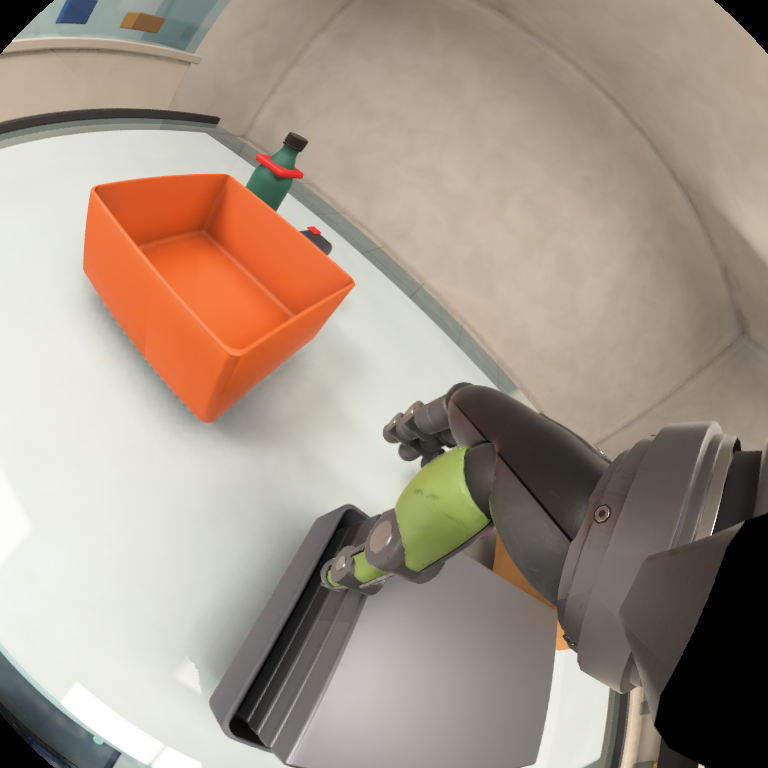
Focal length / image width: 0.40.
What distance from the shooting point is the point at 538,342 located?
3.073 meters

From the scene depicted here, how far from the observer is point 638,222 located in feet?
6.608

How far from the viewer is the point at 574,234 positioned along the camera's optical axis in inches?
93.27

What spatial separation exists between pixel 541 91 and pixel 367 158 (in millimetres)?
1985

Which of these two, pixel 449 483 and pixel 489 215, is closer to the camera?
pixel 449 483

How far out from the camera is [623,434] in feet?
10.078

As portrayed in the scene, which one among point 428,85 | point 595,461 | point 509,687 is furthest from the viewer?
point 428,85

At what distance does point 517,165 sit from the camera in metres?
2.218

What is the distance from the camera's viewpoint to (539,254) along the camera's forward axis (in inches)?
102.69

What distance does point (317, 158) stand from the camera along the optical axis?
273.0 centimetres

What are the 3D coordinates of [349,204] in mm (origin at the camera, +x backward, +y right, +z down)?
(-2941, -379, -1972)

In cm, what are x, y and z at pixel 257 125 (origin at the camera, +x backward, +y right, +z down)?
(-261.8, -158.6, -324.1)

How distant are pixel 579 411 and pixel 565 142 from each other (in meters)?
3.088

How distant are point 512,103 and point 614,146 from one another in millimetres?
1096

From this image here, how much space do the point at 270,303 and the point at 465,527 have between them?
322 millimetres

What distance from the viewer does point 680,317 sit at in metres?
2.248

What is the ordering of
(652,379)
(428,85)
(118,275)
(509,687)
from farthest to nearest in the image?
1. (652,379)
2. (428,85)
3. (118,275)
4. (509,687)

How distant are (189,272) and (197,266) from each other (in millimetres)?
16

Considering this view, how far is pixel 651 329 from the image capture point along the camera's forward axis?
2475 millimetres

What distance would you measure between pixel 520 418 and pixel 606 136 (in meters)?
3.601

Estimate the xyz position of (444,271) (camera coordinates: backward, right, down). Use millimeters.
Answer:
(-3035, 639, -1189)

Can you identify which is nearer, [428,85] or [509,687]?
[509,687]

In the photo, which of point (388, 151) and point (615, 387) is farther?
point (615, 387)
